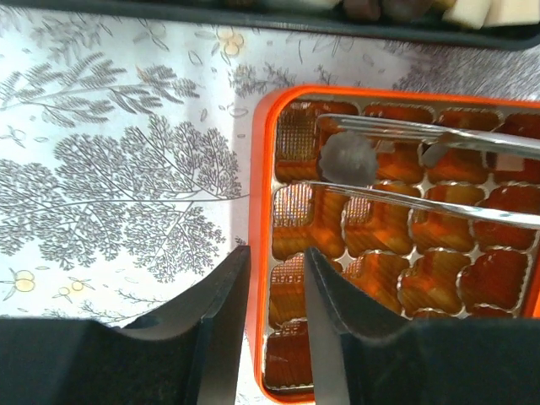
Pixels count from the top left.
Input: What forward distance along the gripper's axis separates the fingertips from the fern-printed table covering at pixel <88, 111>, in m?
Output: That'd be 0.090 m.
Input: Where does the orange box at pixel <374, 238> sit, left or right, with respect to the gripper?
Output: I'd say right.
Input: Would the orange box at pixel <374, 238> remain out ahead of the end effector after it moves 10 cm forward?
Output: Nope.
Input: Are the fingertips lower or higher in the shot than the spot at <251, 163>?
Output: The fingertips are lower in the shot.
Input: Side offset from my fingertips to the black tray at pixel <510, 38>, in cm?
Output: Around 14.1 cm right.
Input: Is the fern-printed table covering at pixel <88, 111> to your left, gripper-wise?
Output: Yep.
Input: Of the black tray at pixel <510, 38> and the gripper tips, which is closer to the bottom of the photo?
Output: The gripper tips are nearer the bottom of the photo than the black tray at pixel <510, 38>.
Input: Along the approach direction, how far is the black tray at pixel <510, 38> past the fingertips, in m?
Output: About 0.137 m, forward only.
